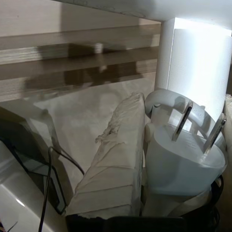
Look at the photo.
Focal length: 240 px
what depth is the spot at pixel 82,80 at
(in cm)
27.4 cm

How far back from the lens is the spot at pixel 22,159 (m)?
0.544 m

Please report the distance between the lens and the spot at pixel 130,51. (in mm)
331 mm

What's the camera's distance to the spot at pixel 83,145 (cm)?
77.3 cm

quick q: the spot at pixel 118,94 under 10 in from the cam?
no

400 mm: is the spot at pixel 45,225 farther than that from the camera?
yes

